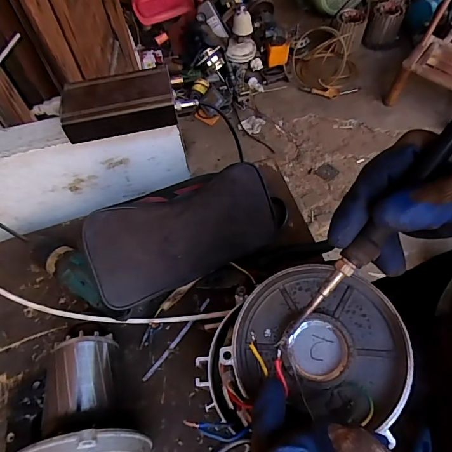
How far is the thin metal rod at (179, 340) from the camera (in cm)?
45.5
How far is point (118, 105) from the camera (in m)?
0.458
